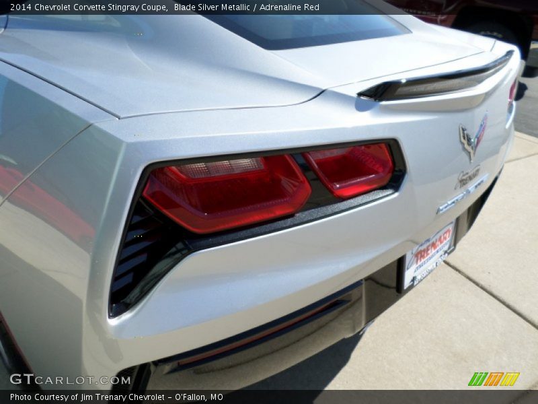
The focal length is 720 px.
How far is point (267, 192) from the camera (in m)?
1.814
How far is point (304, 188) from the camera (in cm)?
183.9
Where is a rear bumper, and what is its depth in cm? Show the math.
Position in the image: (290, 330)
Endpoints: (139, 387), (494, 185)
Span in the image = sqrt((494 - 139)^2 + (387 - 185)^2) = 408 px
Actual span: about 111.8 cm
Distance = focal length * actual span / span in the image = 720 * 111.8 / 408 = 197.3 cm
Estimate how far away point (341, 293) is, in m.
1.977
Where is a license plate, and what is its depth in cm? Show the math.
Position in the image: (428, 255)
Endpoints: (403, 288), (455, 222)
Span in the image = sqrt((455 - 403)^2 + (288 - 222)^2) = 84 px
Actual span: about 27.5 cm
Distance = focal length * actual span / span in the image = 720 * 27.5 / 84 = 235.7 cm
